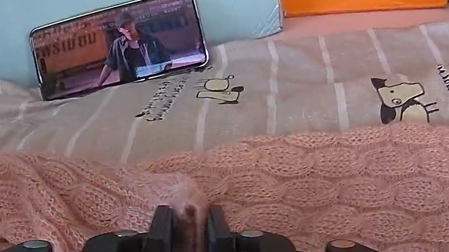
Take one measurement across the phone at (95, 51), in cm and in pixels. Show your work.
Actual span ≈ 16.2 cm
Edges: (35, 67), (200, 25)
Span in pixels = √((200 − 35)² + (67 − 25)²) = 170 px
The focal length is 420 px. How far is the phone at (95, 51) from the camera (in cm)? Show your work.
Distance = focal length × actual span ÷ span in pixels = 420 × 16.2 ÷ 170 = 40.0 cm
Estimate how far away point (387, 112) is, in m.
0.226
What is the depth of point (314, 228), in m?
0.168
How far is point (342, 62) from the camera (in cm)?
31.6
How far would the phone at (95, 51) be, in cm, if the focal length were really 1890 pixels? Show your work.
Distance = focal length × actual span ÷ span in pixels = 1890 × 16.2 ÷ 170 = 180.1 cm
